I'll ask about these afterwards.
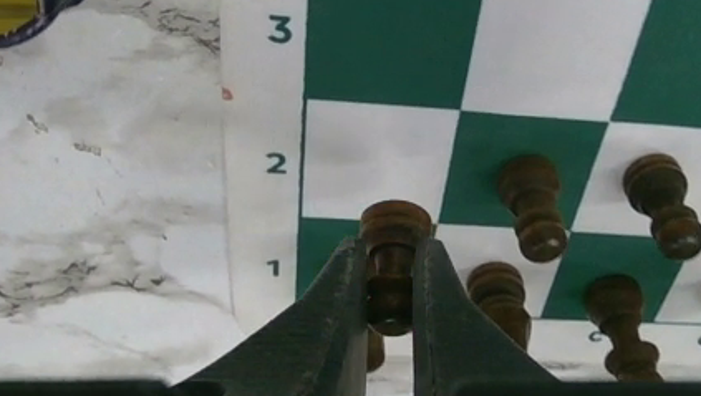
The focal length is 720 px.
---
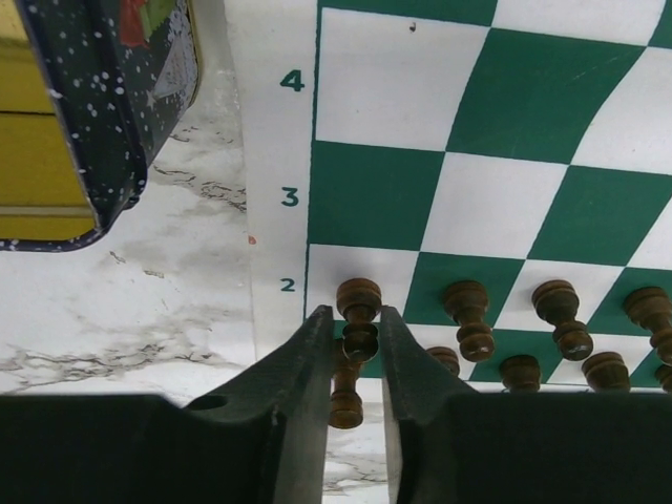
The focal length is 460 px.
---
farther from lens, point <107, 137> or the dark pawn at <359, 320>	The dark pawn at <359, 320>.
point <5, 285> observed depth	0.17 m.
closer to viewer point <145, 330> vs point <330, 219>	Point <330, 219>.
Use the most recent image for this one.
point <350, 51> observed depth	0.11 m.
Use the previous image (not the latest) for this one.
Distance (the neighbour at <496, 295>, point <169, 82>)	0.10 m.
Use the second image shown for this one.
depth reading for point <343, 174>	0.13 m.
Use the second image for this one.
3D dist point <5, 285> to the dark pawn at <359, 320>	0.12 m.
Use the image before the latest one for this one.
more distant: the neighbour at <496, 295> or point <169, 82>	The neighbour at <496, 295>.
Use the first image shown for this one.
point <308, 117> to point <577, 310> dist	0.11 m.
